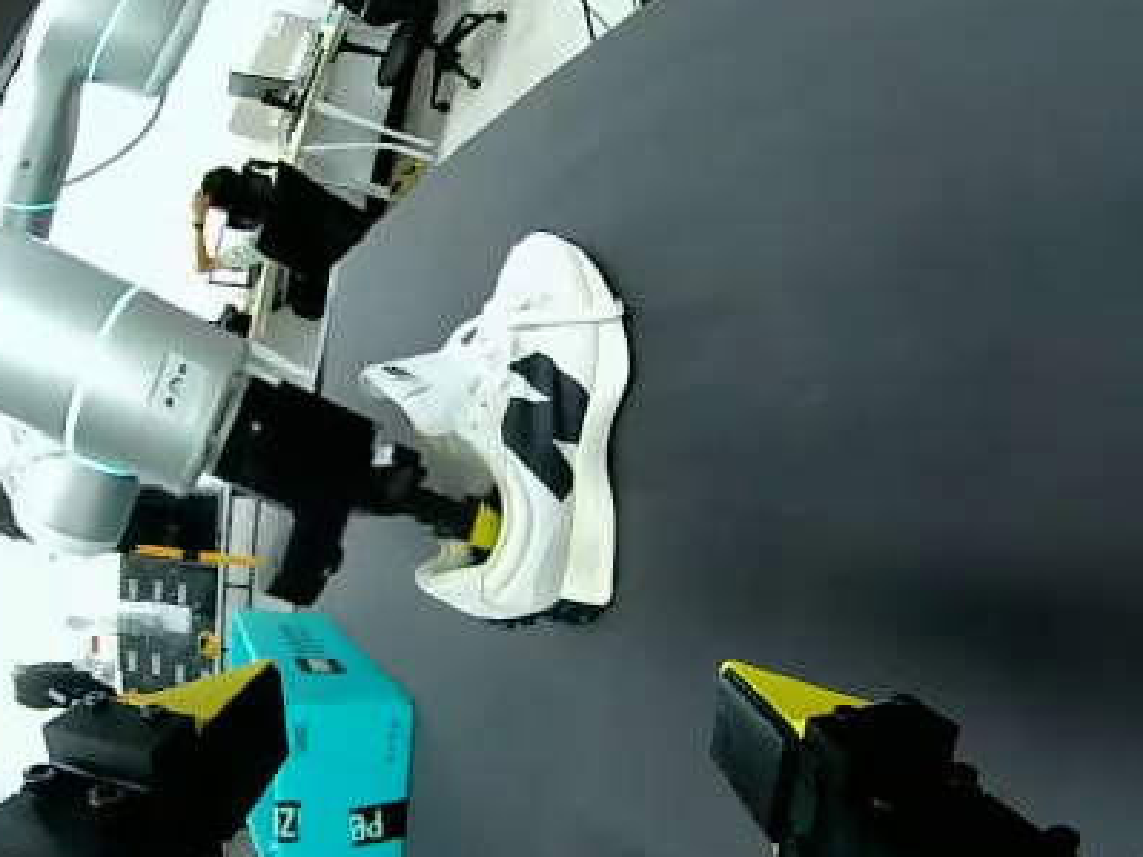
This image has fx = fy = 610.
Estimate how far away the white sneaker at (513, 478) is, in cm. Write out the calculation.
Real size ≈ 21.5 cm
Opposite edges: (485, 306), (536, 614)
Size in the image = sqrt((536 - 485)^2 + (614 - 306)^2) = 312 px
Distance = focal length * real size / size in the image = 610 * 21.5 / 312 = 42.0 cm
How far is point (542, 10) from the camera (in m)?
2.253
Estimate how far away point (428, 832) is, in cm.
56.5
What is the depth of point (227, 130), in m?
3.090
